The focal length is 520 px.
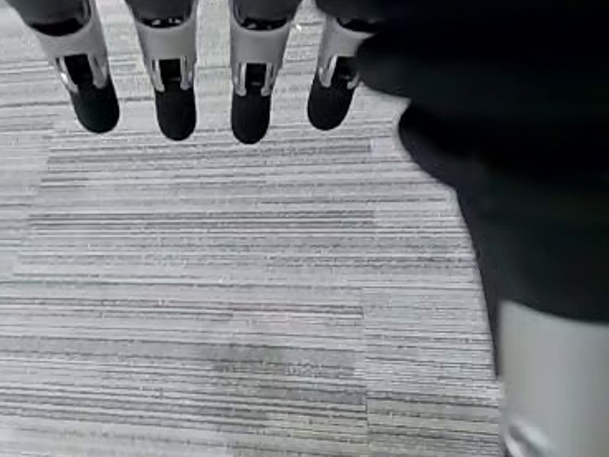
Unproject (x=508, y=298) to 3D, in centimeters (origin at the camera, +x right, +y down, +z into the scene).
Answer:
(4.1, 1.4, 11.1)

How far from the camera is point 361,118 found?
0.75m

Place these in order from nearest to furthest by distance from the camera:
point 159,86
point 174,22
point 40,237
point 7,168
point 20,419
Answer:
point 174,22, point 159,86, point 20,419, point 40,237, point 7,168

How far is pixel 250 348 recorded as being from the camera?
59.0cm

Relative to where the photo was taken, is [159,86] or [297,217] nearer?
[159,86]

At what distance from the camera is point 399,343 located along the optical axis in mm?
584

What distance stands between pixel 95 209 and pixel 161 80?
0.59m

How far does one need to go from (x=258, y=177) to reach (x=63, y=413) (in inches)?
15.07

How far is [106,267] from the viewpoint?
65.6 cm

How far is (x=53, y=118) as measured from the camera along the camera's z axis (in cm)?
80.0

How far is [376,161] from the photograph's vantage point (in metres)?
0.71

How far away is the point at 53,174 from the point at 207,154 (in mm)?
237

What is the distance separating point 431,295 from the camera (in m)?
0.61

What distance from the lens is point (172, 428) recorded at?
1.811 ft

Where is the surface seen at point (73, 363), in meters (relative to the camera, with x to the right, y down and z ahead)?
(-0.279, 0.163, 0.595)

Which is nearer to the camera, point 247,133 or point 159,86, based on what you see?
point 159,86

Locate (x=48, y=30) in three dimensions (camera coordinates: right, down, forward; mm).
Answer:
(-62, -48, 121)

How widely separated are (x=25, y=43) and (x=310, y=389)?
2.614 feet

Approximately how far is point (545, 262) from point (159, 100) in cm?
13.6

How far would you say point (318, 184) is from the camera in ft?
2.29

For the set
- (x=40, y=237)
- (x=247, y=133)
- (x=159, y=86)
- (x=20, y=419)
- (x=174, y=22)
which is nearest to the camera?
(x=174, y=22)

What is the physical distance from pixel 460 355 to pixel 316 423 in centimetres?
17.1
